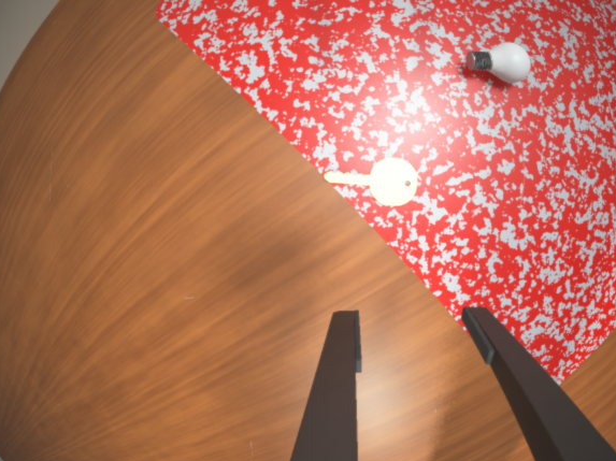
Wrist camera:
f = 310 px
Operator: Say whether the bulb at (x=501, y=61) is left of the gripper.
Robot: no
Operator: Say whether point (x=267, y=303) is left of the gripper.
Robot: yes
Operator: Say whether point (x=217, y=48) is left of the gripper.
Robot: yes
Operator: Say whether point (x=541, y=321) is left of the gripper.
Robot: no
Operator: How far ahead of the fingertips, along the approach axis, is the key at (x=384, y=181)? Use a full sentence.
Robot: To be level with the key at (x=384, y=181), the gripper must still advance 84 millimetres.
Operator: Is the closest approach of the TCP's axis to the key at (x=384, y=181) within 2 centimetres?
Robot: no
